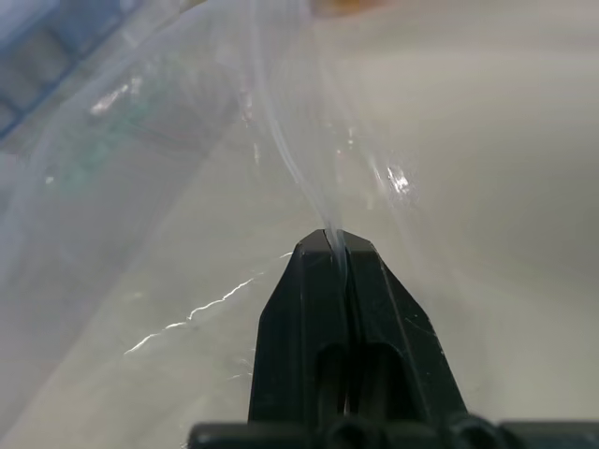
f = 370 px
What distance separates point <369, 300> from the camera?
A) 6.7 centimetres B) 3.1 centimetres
A
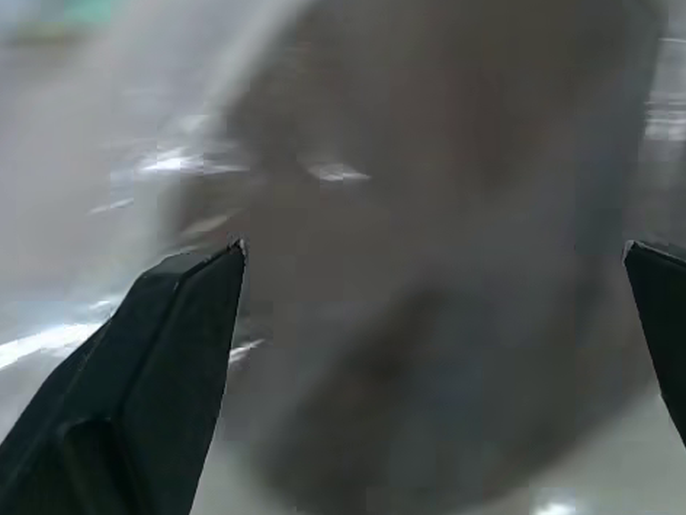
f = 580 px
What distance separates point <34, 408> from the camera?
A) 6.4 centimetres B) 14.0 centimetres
A
